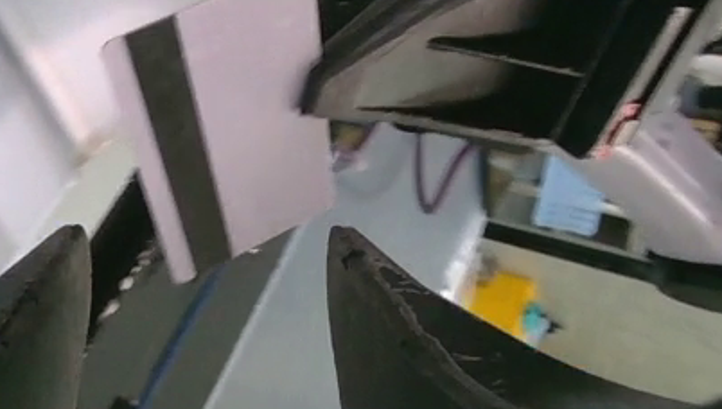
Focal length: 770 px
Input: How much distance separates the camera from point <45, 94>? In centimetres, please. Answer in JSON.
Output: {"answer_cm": 24.6}
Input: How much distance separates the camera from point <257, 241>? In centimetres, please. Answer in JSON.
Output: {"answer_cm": 21.9}
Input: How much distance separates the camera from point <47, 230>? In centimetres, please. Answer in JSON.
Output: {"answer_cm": 27.3}
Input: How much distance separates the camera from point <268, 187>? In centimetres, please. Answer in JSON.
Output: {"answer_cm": 20.9}
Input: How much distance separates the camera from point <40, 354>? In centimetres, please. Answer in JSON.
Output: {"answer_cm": 9.8}
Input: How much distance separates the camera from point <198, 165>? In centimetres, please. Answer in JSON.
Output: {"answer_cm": 19.0}
